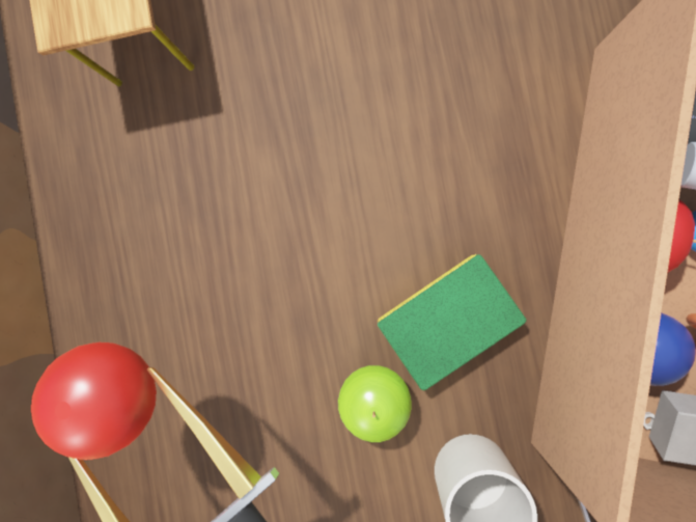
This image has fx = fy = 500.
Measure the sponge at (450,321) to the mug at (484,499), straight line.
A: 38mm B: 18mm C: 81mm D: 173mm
D: 173mm

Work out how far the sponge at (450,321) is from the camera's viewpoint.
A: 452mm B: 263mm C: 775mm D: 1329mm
A: 452mm

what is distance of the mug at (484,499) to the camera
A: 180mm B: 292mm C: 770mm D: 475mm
D: 475mm

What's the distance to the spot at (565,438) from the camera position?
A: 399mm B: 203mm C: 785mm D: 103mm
A: 399mm

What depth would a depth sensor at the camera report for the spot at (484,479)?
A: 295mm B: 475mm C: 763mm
B: 475mm

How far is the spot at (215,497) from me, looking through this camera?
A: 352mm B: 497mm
B: 497mm

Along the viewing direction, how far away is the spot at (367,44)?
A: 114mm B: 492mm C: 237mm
B: 492mm

